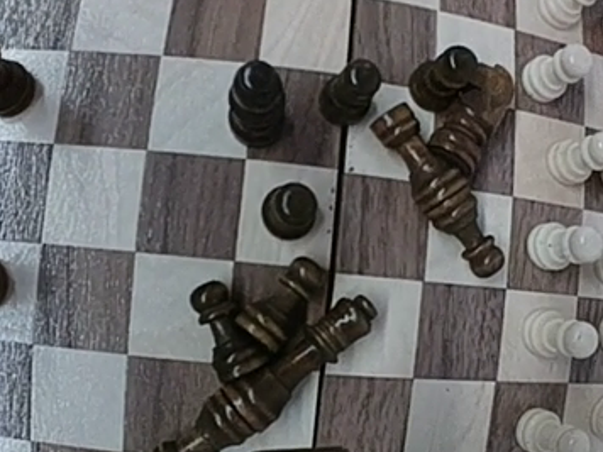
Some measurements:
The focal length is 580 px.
The spot at (122,68) is less than 9.7 cm from camera, true? Answer yes or no.

no

Tell me the distance between the camera and the spot at (490,388). Use cm. Number only.

17.7

Give the 3D distance separating the spot at (122,68) and the spot at (219,139). Use cm. Number only.

3.8

Depth of the spot at (432,332) from the viewer in cm? Number only.

17.5

Could you estimate how far the spot at (320,124) is from the camera in cm? Number only.

17.6

Depth estimate for the spot at (363,51), please. Use cm. Number only.

17.9

